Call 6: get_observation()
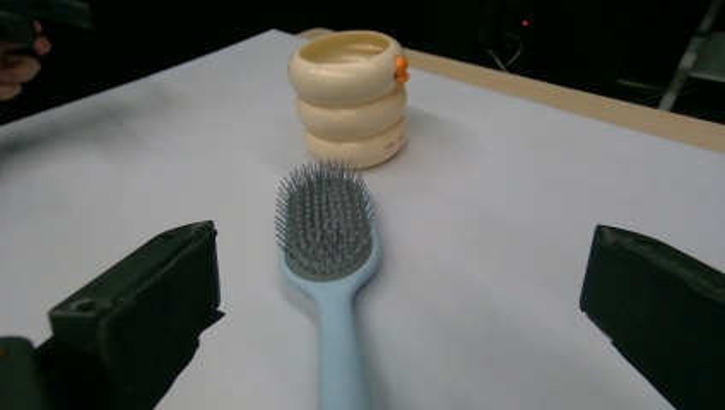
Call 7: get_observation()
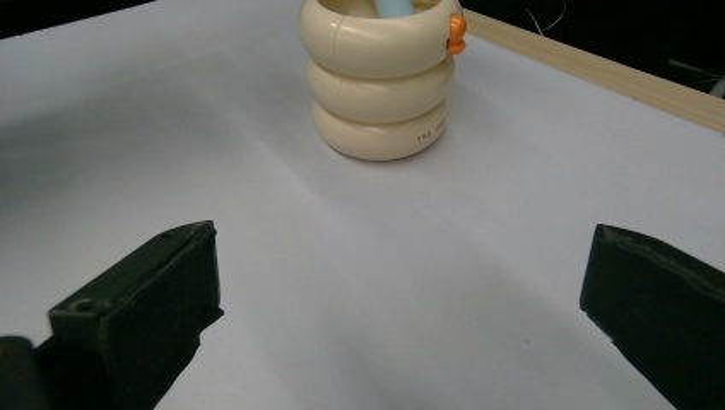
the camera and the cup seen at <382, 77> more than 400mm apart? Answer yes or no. no
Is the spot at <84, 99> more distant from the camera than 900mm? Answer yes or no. no
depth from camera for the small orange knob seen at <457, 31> about 213mm
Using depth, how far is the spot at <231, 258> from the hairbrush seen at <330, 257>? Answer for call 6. about 89mm
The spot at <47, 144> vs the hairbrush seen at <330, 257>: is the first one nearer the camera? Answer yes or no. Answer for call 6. no
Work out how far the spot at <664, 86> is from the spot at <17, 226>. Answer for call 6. about 1847mm
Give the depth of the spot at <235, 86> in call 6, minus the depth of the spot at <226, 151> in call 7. 242mm
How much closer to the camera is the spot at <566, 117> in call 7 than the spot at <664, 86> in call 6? 1088mm
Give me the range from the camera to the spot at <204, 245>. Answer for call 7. about 78mm
